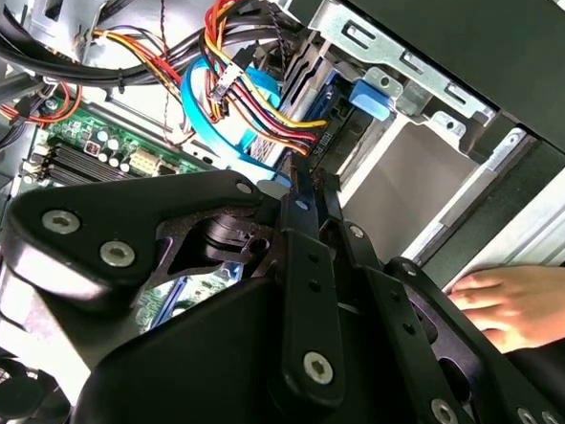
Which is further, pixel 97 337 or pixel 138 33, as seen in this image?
pixel 138 33

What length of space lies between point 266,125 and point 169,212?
88 mm

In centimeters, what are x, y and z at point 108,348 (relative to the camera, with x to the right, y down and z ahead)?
(-3.0, 2.4, 6.5)

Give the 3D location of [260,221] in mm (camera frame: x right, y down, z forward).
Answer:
(-7, 3, 112)

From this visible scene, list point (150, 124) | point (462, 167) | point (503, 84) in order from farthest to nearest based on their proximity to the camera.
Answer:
point (150, 124), point (462, 167), point (503, 84)

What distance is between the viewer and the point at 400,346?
7.7 centimetres

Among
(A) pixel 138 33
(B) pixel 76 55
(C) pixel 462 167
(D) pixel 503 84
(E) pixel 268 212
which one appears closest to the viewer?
(E) pixel 268 212

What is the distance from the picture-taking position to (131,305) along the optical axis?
7.1 cm

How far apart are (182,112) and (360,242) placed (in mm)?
234

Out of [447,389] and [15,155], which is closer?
[447,389]

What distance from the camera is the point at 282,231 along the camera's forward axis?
4.07 inches

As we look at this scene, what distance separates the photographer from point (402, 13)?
5.08 inches

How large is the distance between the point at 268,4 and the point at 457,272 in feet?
0.593

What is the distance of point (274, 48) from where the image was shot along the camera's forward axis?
26.8cm

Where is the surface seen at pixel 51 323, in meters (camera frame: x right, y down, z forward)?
(-0.041, 0.019, 0.066)

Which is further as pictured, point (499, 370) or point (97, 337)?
point (499, 370)

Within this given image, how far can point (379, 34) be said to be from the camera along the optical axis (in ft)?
0.443

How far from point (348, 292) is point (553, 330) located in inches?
15.99

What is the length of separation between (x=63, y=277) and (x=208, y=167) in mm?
272

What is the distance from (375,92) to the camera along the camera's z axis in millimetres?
156

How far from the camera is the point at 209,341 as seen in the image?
68 millimetres

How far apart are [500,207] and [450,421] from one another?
0.423 ft

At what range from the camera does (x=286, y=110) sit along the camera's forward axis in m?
0.201
